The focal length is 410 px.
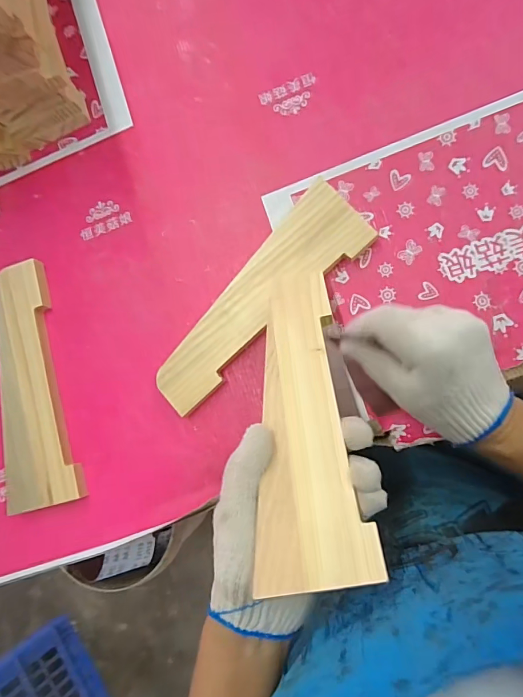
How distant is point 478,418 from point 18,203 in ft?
1.63

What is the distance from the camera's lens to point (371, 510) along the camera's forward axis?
25.6 centimetres

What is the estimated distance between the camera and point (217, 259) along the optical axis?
1.377 ft

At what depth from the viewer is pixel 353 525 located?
9.75 inches

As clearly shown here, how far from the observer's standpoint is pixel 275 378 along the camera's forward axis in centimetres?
31.7

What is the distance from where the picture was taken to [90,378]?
42.3 centimetres

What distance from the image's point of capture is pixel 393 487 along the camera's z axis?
42.6cm

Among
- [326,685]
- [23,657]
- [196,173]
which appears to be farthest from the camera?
[23,657]

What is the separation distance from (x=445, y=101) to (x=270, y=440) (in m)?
0.35

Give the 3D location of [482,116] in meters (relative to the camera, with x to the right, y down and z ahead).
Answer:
(0.201, -0.210, 0.375)

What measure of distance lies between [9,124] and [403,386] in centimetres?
45.2

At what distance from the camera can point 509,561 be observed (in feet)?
0.73

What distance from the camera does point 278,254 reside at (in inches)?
15.32

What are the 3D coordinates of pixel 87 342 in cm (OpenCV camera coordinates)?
(-17.5, -0.5, 42.9)

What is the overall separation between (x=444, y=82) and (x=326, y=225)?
177mm

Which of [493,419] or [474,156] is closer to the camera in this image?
[493,419]

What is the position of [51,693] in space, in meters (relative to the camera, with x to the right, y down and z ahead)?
(-0.534, 0.884, 1.054)

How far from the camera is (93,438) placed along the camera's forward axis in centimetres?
42.0

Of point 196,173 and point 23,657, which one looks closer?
point 196,173

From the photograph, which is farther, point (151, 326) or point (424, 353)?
point (151, 326)

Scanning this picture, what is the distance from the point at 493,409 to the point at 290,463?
0.16m

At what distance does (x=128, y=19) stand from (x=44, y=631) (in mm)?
1407

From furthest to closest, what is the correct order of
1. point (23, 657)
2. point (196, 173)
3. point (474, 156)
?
point (23, 657)
point (196, 173)
point (474, 156)
